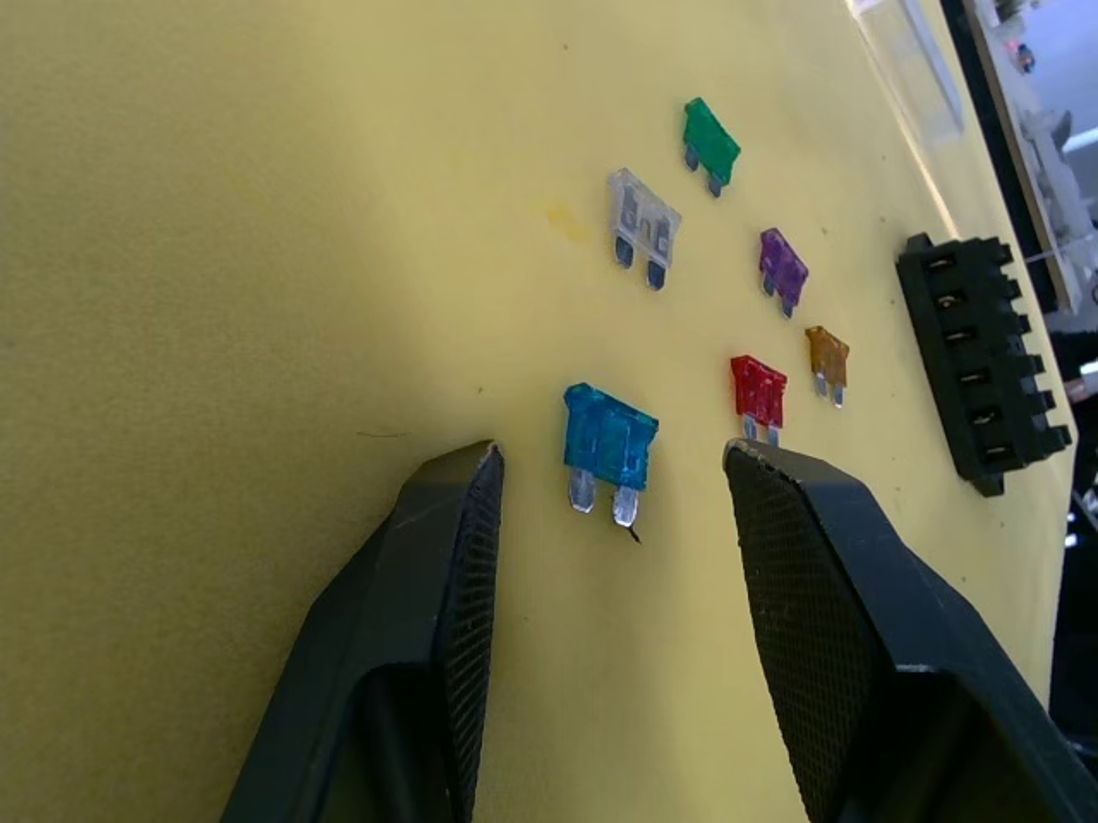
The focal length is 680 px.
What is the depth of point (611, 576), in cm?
10.9
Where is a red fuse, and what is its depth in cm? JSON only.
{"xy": [760, 386], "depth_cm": 15.7}
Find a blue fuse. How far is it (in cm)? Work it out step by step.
Pixel: (608, 438)
Opposite edges: (590, 512), (613, 399)
Apparent size = √((613 − 590)² + (512 − 399)²) = 115 px
True size ≈ 1.9 cm
Depth = focal length × true size ÷ apparent size = 680 × 1.9 ÷ 115 = 11.2 cm
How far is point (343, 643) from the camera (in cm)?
6.2
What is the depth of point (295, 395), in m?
0.081
